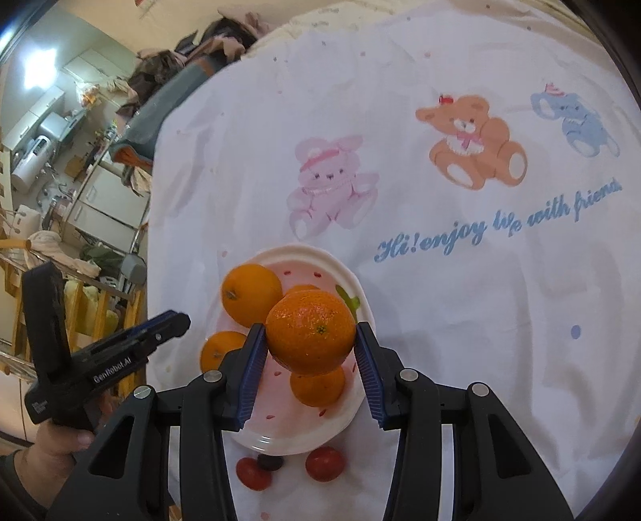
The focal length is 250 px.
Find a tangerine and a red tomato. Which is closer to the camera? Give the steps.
Tangerine: pixel (250, 290), depth ≈ 21.3 cm
Red tomato: pixel (325, 463), depth ≈ 14.4 cm
Compare the depths: 14.4 < 21.3
Closer: red tomato
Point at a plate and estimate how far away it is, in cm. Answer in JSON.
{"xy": [281, 426], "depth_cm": 18.7}
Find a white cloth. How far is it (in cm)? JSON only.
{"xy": [228, 198], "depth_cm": 34.2}
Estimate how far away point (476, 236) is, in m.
0.160
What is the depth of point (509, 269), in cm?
13.9
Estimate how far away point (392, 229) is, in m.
0.204
